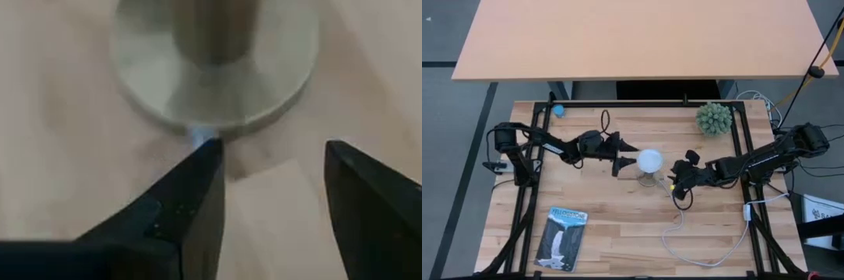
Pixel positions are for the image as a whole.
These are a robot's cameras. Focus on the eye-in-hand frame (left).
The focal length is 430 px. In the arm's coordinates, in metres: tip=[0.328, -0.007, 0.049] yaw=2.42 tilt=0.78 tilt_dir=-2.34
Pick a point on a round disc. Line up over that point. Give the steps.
Round disc: at (208, 96)
Spot straight below the gripper: (259, 186)
Gap right in the image ≈ -0.020 m
Gap up in the image ≈ 0.037 m
Image right, in the arm's axes = (cos(yaw), sin(yaw)) = (cos(2.42), sin(2.42)) = (-0.751, 0.661)
Image up, in the arm's axes = (-sin(yaw), cos(yaw)) = (-0.661, -0.751)
Move = gap right · image right + gap up · image up = -0.020 · (-0.751, 0.661) + 0.037 · (-0.661, -0.751) = (-0.009, -0.041) m
Goal = tip + move = (0.328, -0.007) + (-0.009, -0.041) = (0.319, -0.048) m
Length of the move = √((-0.009)² + (-0.041)²) = 0.042 m
Lined up before moving (within 0.02 m)? 0.042 ≥ 0.02, so no
